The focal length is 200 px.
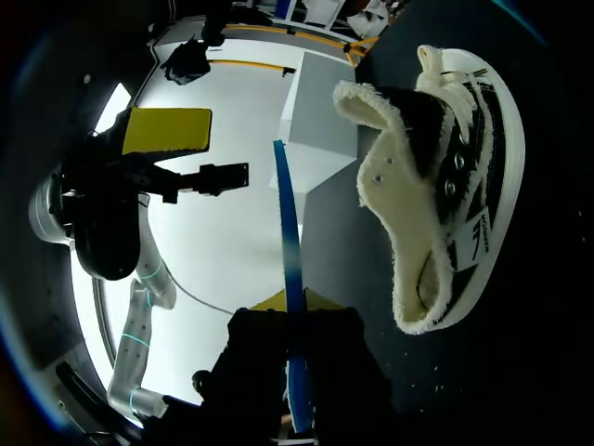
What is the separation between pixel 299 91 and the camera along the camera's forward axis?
1.131 feet

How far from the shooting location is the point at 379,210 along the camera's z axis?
148 mm

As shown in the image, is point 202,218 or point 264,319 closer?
point 264,319

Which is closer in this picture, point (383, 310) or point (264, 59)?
point (383, 310)

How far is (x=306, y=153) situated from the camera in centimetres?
37.7

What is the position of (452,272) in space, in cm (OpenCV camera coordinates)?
(9.3, 3.1, 8.9)

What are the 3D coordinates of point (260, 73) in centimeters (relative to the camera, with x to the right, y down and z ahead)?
(-38.1, -148.9, 155.6)

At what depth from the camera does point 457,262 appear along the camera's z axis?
88 millimetres

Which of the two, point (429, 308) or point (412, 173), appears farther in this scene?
point (429, 308)

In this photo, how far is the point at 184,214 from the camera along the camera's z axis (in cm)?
137.1

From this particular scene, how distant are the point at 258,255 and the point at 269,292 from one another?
313mm

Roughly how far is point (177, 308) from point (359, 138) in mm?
1725

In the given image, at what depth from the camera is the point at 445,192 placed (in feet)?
0.250

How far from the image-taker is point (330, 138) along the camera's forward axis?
0.355 m

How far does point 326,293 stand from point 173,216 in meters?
1.424

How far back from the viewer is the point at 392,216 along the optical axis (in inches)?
5.71

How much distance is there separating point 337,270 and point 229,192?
1272mm

